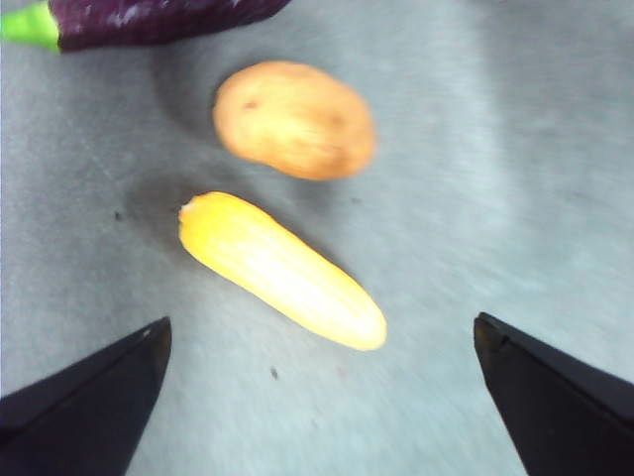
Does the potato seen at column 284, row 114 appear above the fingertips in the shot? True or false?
true

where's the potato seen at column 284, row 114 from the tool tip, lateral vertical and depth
left 1 inch; up 2 inches; forward 5 inches

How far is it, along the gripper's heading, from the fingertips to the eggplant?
5 inches

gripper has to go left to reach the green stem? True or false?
true

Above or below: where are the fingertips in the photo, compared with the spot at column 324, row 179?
below

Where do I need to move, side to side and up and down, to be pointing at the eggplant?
left 5 inches; up 4 inches

